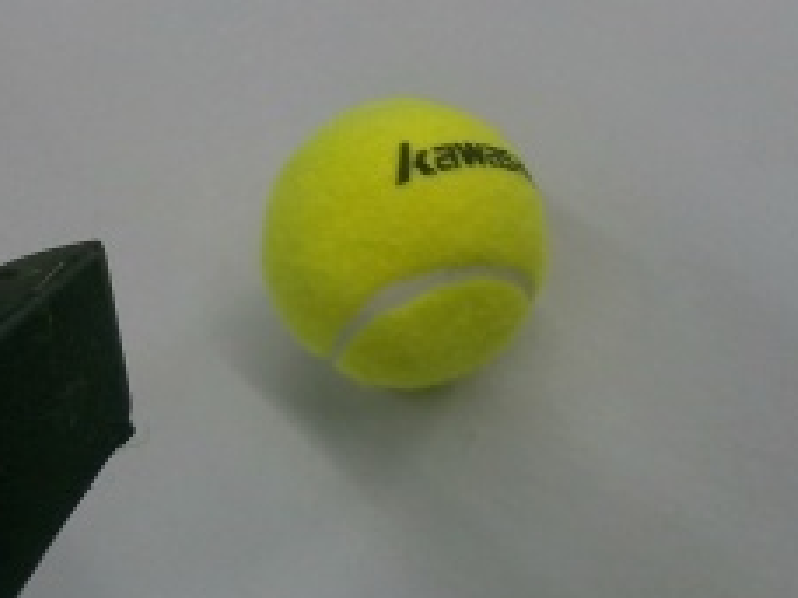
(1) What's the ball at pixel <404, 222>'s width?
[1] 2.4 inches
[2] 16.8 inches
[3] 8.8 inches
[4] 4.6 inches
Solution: 1
